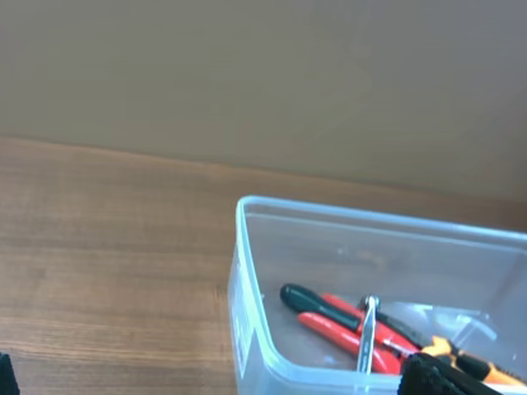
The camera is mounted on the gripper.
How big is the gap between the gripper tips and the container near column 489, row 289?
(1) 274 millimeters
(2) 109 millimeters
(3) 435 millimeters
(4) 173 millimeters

(3)

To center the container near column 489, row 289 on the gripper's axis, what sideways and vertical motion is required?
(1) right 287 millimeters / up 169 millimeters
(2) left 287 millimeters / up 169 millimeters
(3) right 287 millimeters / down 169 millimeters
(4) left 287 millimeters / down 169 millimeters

(3)

